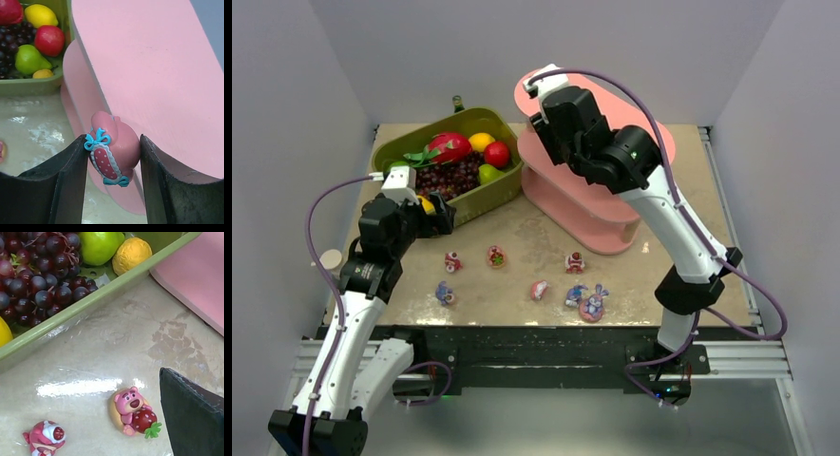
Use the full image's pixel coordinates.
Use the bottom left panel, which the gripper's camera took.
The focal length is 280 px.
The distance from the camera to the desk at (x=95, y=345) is 406 mm.
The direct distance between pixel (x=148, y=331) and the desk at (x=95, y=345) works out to 90 mm.
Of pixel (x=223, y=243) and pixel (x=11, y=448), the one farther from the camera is pixel (x=223, y=243).
